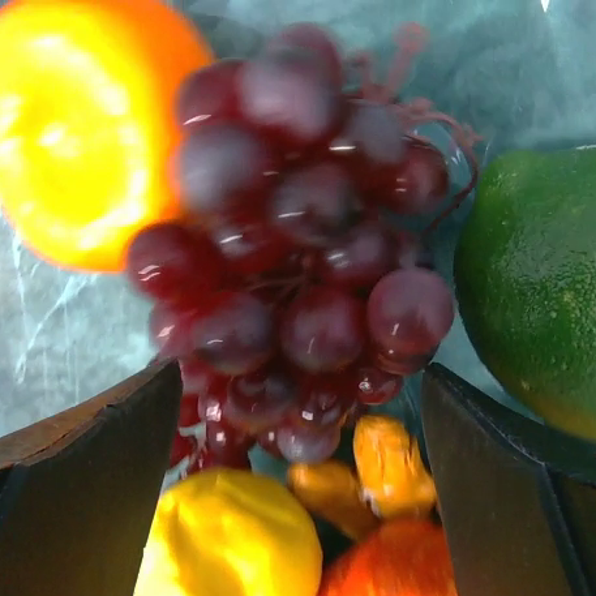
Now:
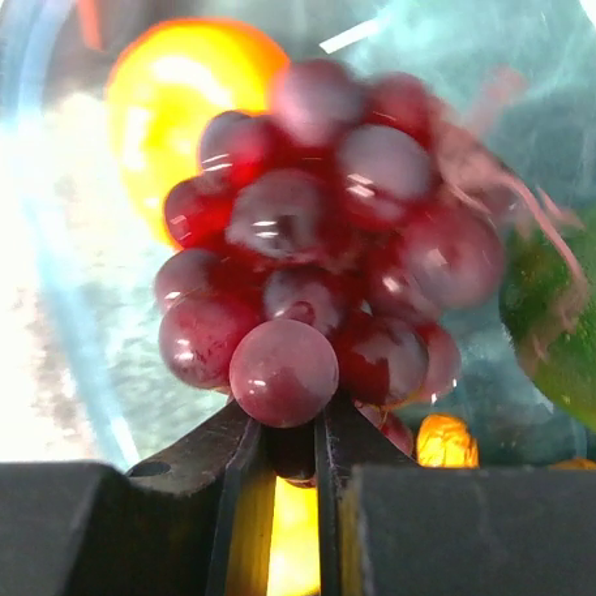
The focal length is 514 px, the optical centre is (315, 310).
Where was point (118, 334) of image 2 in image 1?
[19, 346]
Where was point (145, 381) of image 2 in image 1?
[60, 394]
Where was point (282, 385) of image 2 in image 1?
moved
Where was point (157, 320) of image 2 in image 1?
[64, 325]
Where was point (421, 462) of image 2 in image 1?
[359, 470]
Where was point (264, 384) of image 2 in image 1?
moved
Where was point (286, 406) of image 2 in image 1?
moved
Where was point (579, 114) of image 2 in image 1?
[511, 46]
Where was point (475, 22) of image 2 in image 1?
out of view
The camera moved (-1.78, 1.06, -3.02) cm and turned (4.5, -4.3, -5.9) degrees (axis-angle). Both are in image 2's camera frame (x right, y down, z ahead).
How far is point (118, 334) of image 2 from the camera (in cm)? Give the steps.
Match in image 1: (19, 346)
Lens distortion: small
Corrected for the turn = (19, 346) rotated by (-4.5, 4.3, 5.9) degrees = (63, 357)
Shift in x = 63 − 118 = -55 px
Pixels from centre = 63 − 315 = -252 px
Depth = (focal length × move right − pixels from centre × move ahead) / shift = (514 × (-1.78) − (-252) × (-3.02)) / (-55) = (-914.92 − 761.04) / (-55) = -1675.96 / (-55) = 30.5 cm
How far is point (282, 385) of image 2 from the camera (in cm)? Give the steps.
Match in image 1: it moved, so can't triangulate
Depth by eye ≈ 9.3 cm
